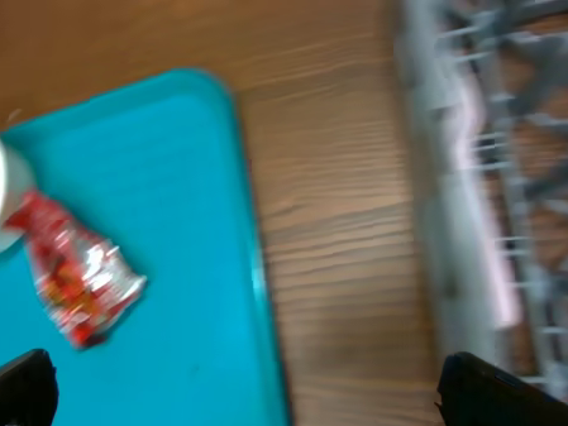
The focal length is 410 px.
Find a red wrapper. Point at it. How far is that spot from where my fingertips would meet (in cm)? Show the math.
Where the fingertips would meet: at (247, 374), depth ≈ 9.5 cm
Red wrapper: at (90, 286), depth ≈ 31.5 cm
Forward = object depth - fingertip depth = 31.5 - 9.5 = 22.0 cm
Right of the fingertips ≈ -12.1 cm
Down from the fingertips ≈ 1.4 cm
Straight-line distance = √(forward² + right² + down²) = √(22.0² + (-12.1)² + 1.4²) = 25.1 cm
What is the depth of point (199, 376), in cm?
30.2
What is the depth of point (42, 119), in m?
0.363
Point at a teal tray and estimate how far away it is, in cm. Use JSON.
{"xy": [134, 154], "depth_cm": 34.3}
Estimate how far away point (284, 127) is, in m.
0.309
